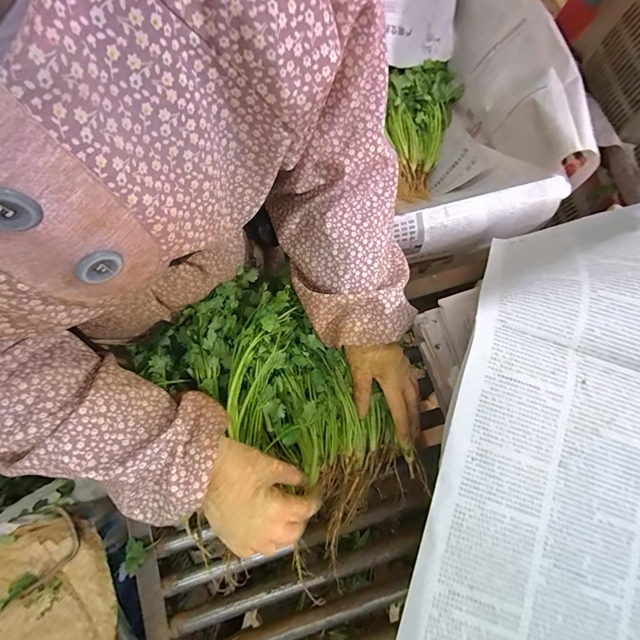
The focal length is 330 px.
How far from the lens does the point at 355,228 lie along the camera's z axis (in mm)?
358

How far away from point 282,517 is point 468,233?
1.613 feet

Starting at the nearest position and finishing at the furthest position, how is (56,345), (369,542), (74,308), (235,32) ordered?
(235,32)
(74,308)
(56,345)
(369,542)

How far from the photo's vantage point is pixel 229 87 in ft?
0.603

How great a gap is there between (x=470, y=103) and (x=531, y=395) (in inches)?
25.07

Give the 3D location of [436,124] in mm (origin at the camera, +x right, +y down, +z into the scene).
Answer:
(237, -397, 676)

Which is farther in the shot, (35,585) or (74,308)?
(35,585)

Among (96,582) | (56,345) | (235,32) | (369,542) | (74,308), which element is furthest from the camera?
(96,582)

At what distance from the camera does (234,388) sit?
36.3cm

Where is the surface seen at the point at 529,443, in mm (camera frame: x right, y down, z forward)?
(171, 101, 272)

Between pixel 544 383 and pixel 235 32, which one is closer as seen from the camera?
pixel 235 32

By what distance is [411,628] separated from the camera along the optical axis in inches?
9.67

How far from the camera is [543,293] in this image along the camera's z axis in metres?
0.307

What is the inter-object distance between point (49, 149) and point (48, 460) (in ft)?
0.817

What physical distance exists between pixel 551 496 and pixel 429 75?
72.9 cm

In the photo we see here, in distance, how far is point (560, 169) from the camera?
558mm

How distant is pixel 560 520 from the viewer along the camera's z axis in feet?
0.858

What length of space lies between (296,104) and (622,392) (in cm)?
34.2

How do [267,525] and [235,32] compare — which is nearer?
[235,32]

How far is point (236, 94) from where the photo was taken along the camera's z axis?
0.188 m

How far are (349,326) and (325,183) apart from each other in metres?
0.153

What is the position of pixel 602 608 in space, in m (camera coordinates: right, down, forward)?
(0.212, 0.216, 0.250)

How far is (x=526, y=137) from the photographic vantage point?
0.575m
